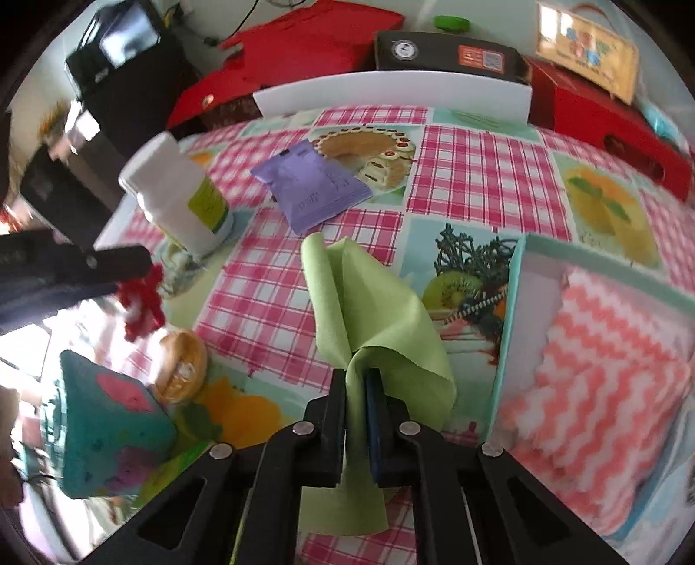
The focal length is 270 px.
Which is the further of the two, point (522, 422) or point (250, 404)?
point (250, 404)

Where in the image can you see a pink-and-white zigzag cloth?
(608, 361)

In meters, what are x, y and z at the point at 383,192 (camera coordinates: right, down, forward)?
(0.023, -0.084, 0.183)

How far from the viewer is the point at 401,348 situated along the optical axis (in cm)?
10.8

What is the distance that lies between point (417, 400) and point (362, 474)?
0.137 feet

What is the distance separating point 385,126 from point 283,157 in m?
0.105

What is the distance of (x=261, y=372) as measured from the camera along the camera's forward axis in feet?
0.474

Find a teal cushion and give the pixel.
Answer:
[104, 422]

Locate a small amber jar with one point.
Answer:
(183, 365)

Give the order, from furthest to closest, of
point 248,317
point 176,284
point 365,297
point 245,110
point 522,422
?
1. point 245,110
2. point 176,284
3. point 248,317
4. point 365,297
5. point 522,422

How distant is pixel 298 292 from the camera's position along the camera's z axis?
0.163 metres

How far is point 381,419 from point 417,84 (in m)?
0.360

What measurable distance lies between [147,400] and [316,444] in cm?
13.8

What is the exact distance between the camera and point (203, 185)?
0.162 metres

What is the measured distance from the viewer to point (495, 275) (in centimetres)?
13.9

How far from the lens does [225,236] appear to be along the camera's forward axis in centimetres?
20.0

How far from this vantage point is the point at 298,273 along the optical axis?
0.169 meters

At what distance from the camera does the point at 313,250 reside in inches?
5.41

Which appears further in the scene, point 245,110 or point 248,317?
point 245,110

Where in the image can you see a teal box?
(513, 304)

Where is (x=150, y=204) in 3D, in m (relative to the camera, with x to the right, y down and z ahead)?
(-0.142, -0.071, 0.138)

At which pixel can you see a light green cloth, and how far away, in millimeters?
[369, 313], 127 millimeters
